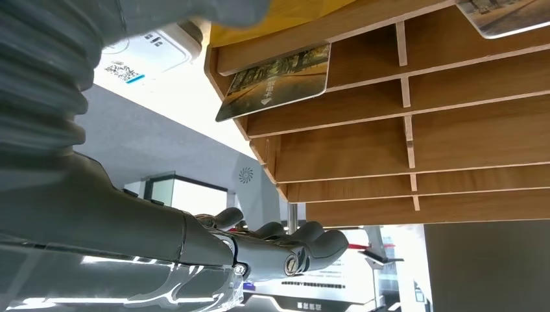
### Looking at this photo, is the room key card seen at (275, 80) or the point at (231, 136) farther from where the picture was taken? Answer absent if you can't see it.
the point at (231, 136)

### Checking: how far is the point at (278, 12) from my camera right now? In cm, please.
14.1 cm

